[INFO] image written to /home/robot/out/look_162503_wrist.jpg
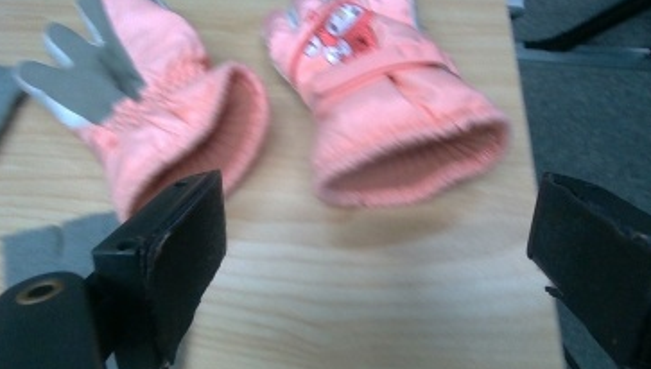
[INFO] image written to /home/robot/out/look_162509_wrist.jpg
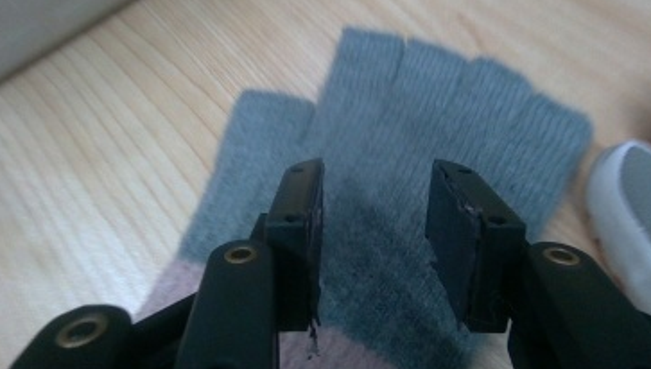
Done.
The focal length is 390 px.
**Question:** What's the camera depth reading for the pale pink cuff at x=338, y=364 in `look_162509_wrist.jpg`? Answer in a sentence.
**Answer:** The pale pink cuff at x=338, y=364 in `look_162509_wrist.jpg` appears at a camera distance of 11 centimetres.

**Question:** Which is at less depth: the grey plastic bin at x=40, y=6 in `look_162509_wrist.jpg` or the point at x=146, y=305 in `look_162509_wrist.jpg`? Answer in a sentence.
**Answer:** When the grey plastic bin at x=40, y=6 in `look_162509_wrist.jpg` and the point at x=146, y=305 in `look_162509_wrist.jpg` are compared by distance to the camera, the closer is the point at x=146, y=305 in `look_162509_wrist.jpg`.

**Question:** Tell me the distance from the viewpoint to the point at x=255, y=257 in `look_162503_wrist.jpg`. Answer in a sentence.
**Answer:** The range from the camera to the point at x=255, y=257 in `look_162503_wrist.jpg` is 20 centimetres.

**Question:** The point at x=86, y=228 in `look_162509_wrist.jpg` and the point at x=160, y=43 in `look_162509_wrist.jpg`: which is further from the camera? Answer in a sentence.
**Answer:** In terms of distance to the camera, between the point at x=86, y=228 in `look_162509_wrist.jpg` and the point at x=160, y=43 in `look_162509_wrist.jpg` the larger belongs to the point at x=160, y=43 in `look_162509_wrist.jpg`.

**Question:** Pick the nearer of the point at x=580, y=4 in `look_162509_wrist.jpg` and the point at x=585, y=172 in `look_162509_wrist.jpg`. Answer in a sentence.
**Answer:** Comparing the point at x=580, y=4 in `look_162509_wrist.jpg` with the point at x=585, y=172 in `look_162509_wrist.jpg`, the nearer to the camera is the point at x=585, y=172 in `look_162509_wrist.jpg`.

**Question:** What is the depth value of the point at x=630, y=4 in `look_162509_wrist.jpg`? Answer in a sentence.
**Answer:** From the lens, the point at x=630, y=4 in `look_162509_wrist.jpg` is about 15 centimetres away.

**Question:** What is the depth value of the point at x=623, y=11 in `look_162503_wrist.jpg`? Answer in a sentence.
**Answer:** The z-distance from the camera to the point at x=623, y=11 in `look_162503_wrist.jpg` is 98 centimetres.

